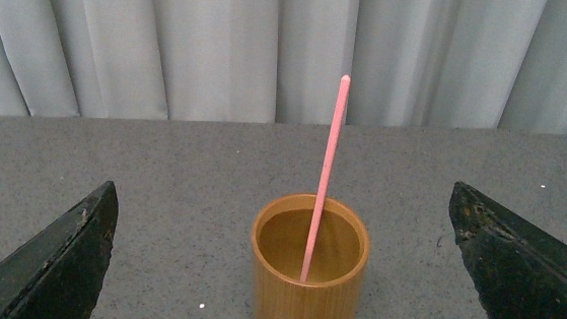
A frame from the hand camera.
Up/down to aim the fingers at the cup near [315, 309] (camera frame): Down.
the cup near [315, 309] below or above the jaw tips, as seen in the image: Below.
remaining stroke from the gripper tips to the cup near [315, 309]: 3 inches.
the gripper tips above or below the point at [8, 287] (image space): Above.
